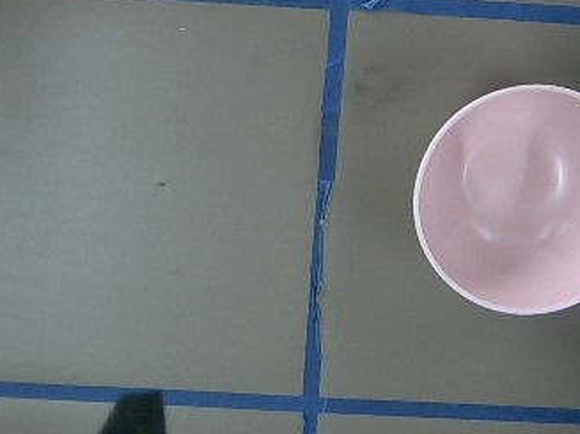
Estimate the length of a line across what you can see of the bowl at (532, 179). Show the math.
Physical span ≈ 11.9 cm
Edges: (531, 85), (531, 314)
Span in pixels = 314 − 85 = 229 px
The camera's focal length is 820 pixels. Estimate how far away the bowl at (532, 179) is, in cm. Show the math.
Depth = focal length × physical span ÷ span in pixels = 820 × 11.9 ÷ 229 = 42.6 cm
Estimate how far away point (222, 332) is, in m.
0.479
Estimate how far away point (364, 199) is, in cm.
46.9
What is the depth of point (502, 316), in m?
0.483
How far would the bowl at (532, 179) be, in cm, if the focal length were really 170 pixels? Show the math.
Depth = focal length × physical span ÷ span in pixels = 170 × 11.9 ÷ 229 = 8.8 cm
